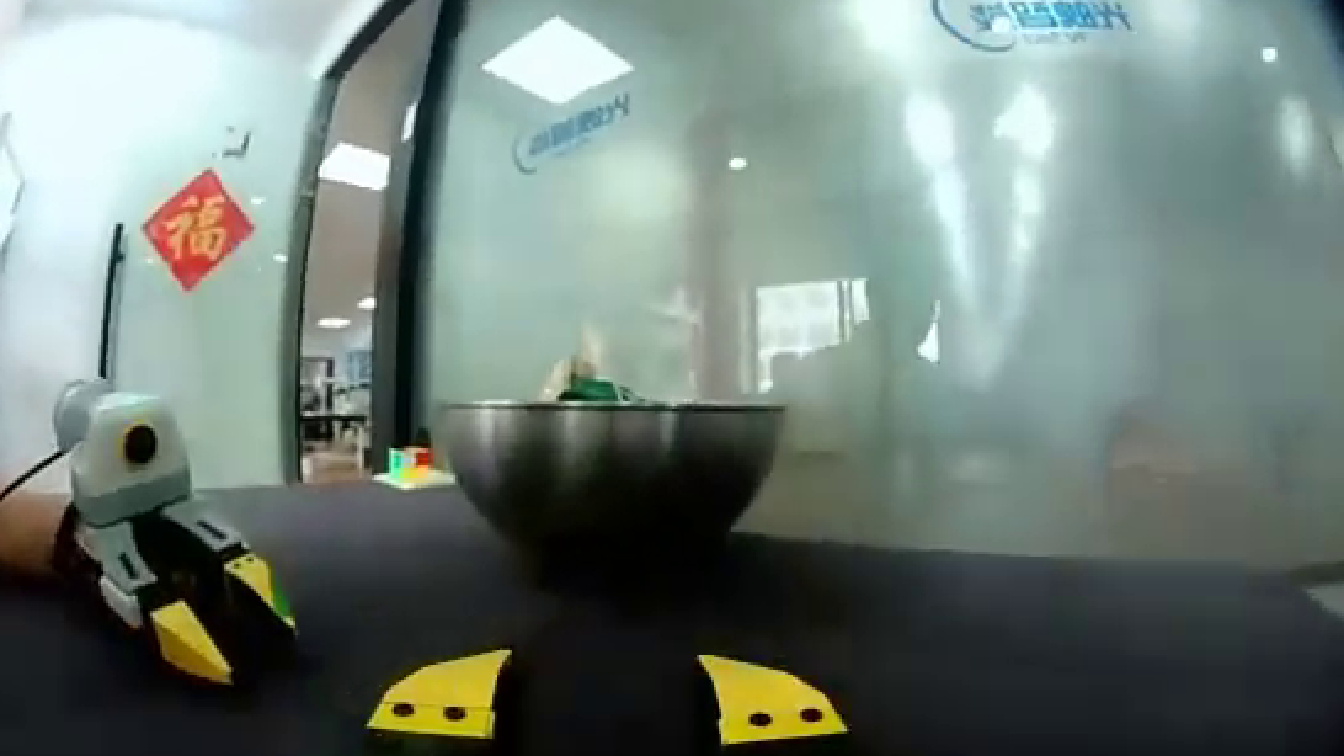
Seen from the camera, the company logo located at 567,134 lies at a depth of 0.690 meters.
Measured along its longest side, the metal bowl located at 562,474 is about 0.214 meters.
Looking at the red sign located at 200,225 and the metal bowl located at 562,474, what sits nearer the lens is the metal bowl.
